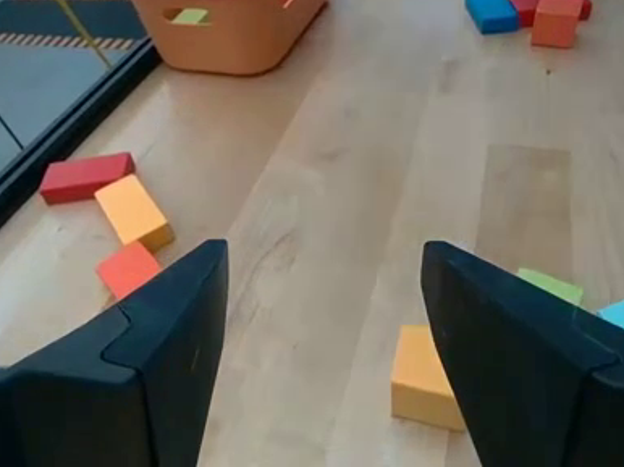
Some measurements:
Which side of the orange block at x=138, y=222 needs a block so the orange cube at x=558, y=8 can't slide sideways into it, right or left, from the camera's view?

Right.

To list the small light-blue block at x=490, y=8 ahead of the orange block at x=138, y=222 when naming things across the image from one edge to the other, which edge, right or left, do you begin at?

Right.

